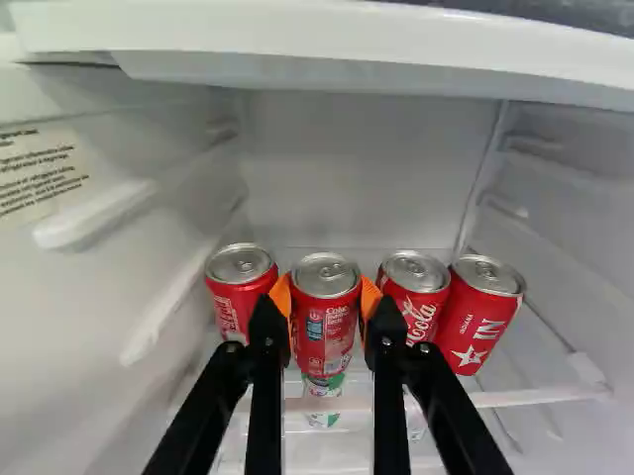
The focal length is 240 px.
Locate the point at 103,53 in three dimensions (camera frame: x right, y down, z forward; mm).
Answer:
(-81, -70, 82)

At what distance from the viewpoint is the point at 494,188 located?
35.7 centimetres

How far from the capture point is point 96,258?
122mm

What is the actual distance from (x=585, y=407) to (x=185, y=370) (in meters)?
0.392

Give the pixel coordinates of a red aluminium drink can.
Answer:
(327, 322)

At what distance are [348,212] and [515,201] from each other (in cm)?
23.5

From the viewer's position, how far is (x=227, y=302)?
0.174 m

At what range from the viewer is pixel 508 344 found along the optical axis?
12.71 inches

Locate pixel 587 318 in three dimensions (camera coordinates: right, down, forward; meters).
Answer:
(0.263, 0.072, 0.231)

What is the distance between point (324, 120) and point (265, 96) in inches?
3.24

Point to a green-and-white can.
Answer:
(324,388)

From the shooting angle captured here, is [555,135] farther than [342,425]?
No

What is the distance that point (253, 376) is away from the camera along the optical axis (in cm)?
11.4

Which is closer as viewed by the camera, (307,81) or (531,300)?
(307,81)

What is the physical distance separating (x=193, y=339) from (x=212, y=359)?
0.395 ft

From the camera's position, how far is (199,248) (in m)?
0.227

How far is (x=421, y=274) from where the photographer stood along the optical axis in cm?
18.5

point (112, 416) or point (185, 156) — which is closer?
point (112, 416)

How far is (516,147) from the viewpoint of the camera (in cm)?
31.8
